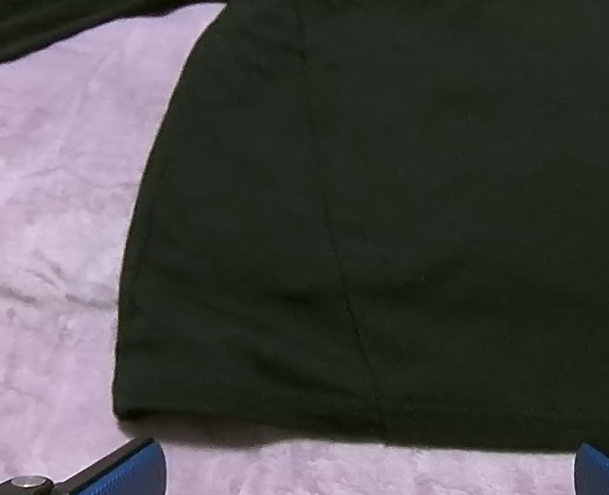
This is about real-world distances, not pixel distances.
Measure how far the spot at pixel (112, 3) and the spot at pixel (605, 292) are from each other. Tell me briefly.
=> Roughly 39.2 centimeters in a straight line.
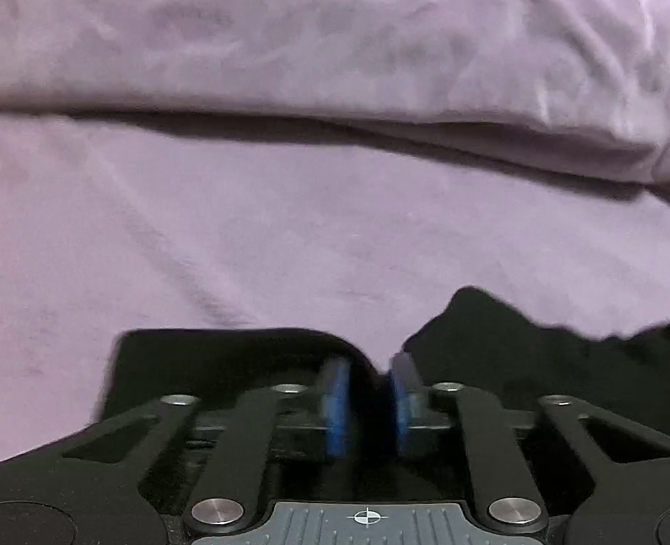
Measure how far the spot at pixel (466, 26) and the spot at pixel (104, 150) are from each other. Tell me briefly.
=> Roughly 26.3 centimeters in a straight line.
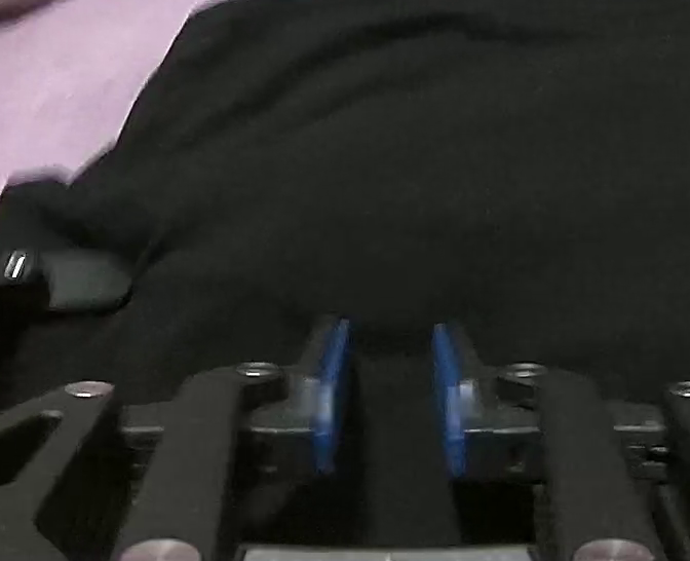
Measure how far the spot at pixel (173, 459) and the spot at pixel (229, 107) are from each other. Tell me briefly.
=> Roughly 17.5 centimeters in a straight line.
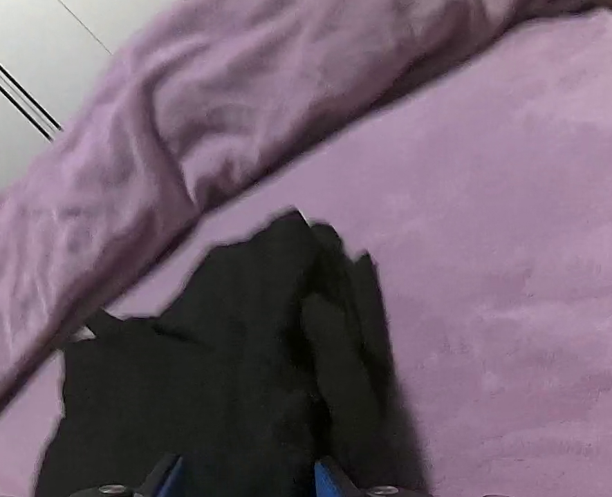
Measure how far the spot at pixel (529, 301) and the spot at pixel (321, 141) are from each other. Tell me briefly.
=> Roughly 31.5 centimeters in a straight line.
